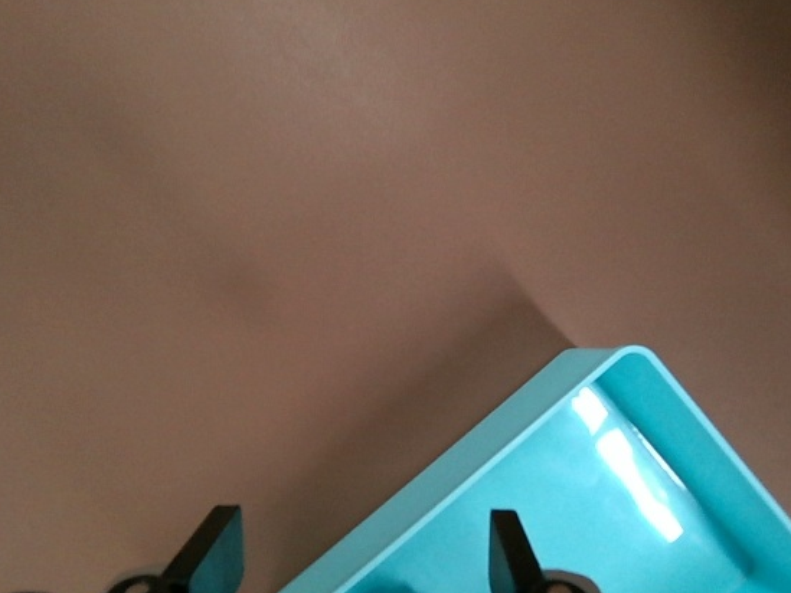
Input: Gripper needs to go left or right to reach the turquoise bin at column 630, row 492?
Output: right
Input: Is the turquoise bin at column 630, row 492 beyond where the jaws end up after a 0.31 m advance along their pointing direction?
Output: no
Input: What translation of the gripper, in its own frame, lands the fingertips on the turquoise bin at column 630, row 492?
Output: right 0.177 m, down 0.088 m and forward 0.231 m
